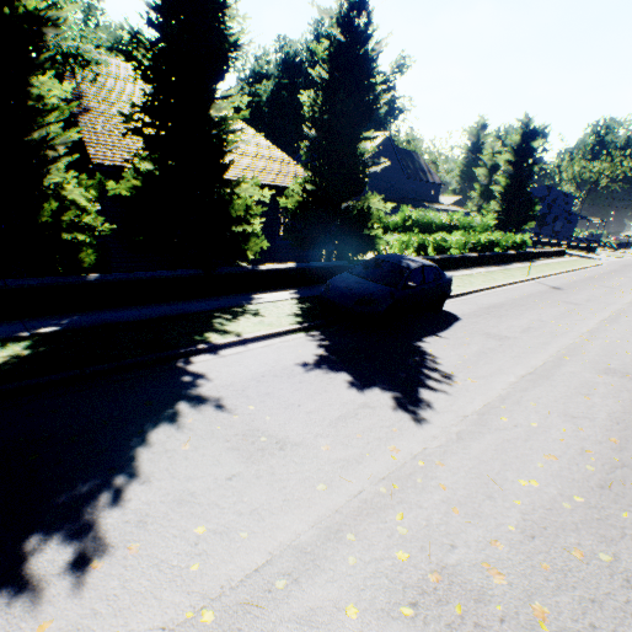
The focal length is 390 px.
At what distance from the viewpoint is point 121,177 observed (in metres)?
12.6

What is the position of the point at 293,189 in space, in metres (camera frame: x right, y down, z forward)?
(-1.01, -5.54, 17.18)

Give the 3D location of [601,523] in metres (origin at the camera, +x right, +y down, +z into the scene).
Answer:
(3.10, 2.25, 4.36)

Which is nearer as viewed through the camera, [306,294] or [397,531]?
[397,531]

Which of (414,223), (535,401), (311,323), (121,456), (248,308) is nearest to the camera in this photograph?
(121,456)

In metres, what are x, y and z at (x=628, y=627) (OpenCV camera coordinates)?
(2.53, 2.52, 3.26)

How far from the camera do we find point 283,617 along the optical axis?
9.88 feet

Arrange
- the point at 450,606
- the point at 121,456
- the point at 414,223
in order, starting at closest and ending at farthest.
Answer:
the point at 450,606
the point at 121,456
the point at 414,223

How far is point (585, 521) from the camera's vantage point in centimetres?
435

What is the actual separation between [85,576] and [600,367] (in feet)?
34.1

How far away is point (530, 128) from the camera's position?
168 feet

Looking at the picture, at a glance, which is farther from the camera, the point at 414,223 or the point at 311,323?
the point at 414,223

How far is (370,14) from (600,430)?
15.1 metres

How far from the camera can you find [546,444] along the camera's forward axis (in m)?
5.76

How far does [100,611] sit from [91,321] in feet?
21.8

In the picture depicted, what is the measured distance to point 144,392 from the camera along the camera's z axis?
5970 mm

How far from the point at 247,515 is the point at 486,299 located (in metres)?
13.9

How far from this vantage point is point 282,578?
10.9 ft

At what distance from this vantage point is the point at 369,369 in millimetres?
7685

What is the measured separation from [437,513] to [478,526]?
0.42m

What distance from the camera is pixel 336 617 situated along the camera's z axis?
3.06m

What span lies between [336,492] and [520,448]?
2926mm

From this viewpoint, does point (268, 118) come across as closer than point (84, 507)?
No
